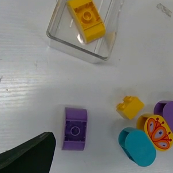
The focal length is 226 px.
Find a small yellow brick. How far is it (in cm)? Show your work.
Pixel: (130, 107)
Edges: (122, 115), (137, 97)
Size in the image = √((137 − 122)² + (115 − 97)²) = 23 px
Actual size ≈ 3.6 cm
Depth = focal length × actual size / size in the image = 226 × 3.6 / 23 = 35.4 cm
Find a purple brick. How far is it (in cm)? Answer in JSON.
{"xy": [75, 129], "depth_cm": 32.0}
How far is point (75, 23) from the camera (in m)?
0.322
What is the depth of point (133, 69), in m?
0.366
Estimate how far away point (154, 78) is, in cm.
37.9
